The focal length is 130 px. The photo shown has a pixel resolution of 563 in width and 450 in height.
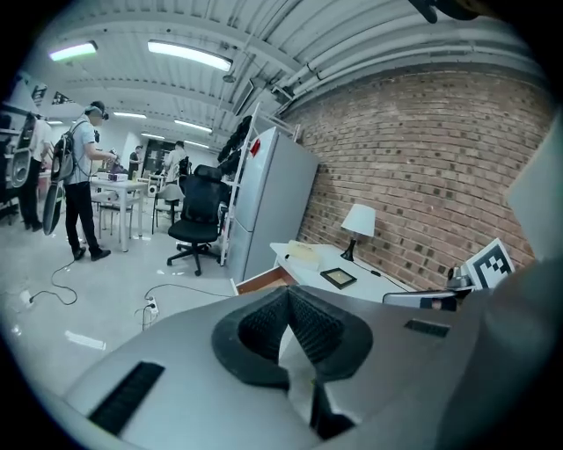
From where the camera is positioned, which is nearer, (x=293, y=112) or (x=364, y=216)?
(x=364, y=216)

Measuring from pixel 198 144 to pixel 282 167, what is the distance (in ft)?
15.638

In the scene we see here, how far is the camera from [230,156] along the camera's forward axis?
4.340 feet

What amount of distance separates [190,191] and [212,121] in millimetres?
3472

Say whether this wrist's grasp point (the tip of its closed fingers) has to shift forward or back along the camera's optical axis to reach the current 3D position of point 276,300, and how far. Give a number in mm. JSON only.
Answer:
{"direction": "back", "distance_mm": 24}

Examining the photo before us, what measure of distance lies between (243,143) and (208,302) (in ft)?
5.915

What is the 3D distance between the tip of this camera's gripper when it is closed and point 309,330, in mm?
41

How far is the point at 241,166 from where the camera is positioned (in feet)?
4.402

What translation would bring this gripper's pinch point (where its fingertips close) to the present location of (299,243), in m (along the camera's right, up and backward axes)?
(0.087, -0.060, -0.644)

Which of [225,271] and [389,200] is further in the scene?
[225,271]

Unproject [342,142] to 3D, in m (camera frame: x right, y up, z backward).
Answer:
(0.562, 0.764, -1.081)

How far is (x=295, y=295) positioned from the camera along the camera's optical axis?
92 mm

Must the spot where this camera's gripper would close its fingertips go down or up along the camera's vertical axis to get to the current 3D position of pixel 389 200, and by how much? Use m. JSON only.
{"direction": "up", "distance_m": 0.207}

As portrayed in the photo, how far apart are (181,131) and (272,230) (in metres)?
5.217

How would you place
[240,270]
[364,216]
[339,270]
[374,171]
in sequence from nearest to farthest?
[339,270] → [364,216] → [374,171] → [240,270]

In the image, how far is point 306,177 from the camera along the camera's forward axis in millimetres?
1204

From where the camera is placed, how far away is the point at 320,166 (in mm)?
1294

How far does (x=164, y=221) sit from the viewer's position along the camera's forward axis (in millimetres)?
2102

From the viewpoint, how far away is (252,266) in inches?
46.33

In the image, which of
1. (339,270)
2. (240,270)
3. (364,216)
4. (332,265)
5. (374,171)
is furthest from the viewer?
(240,270)

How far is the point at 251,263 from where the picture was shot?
3.807 ft

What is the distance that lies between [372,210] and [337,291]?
55.9 centimetres

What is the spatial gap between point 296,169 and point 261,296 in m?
1.168

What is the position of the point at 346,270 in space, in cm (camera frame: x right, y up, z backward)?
(34.0, -25.4, -65.6)

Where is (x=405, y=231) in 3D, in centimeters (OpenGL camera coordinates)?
(76.4, -5.1, -66.0)

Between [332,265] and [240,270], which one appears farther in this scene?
[240,270]

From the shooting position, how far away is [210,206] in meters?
1.570
